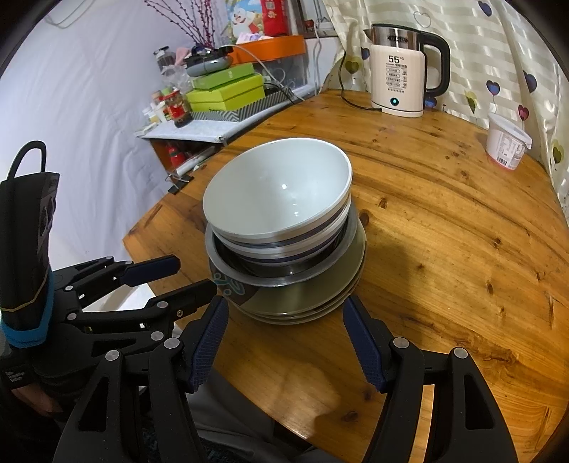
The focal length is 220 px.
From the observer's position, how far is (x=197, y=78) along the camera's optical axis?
52.5cm

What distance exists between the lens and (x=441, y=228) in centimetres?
21.3

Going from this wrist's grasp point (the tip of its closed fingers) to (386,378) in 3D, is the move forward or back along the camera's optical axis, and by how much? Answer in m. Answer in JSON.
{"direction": "back", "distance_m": 0.068}

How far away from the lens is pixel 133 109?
28.76 inches

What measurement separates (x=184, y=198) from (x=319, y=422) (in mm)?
365

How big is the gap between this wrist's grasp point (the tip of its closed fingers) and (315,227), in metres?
0.048

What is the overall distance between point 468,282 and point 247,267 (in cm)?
22.3

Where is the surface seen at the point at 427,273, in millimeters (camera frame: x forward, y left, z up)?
(186, -146, -32)

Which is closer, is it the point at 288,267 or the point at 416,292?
the point at 288,267

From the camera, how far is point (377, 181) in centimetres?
27.9

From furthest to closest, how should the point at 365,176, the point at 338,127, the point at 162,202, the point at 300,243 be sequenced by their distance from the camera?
the point at 338,127 > the point at 162,202 > the point at 365,176 > the point at 300,243

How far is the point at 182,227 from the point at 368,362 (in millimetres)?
295

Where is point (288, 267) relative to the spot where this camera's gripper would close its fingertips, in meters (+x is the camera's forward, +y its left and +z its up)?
(0.015, -0.002, 0.019)

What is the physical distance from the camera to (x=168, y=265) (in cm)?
17.6

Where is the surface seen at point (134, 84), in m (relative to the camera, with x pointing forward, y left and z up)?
(0.659, 0.723, 0.759)

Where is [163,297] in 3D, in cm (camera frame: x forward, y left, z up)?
(12.1, 7.7, -3.5)

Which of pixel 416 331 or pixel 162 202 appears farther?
pixel 162 202

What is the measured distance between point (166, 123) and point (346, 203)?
0.983m

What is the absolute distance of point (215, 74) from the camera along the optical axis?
0.459 meters

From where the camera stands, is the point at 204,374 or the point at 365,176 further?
the point at 365,176

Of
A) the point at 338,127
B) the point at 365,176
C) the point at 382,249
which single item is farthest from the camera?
the point at 338,127

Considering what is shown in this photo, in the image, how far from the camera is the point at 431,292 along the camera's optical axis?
173 mm

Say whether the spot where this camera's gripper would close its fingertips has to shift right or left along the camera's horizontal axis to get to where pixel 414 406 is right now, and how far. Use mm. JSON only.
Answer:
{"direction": "right", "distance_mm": 37}

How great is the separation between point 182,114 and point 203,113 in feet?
0.333

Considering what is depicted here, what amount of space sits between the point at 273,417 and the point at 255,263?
131 mm

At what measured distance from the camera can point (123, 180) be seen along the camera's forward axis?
2.848ft

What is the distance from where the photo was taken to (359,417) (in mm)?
125
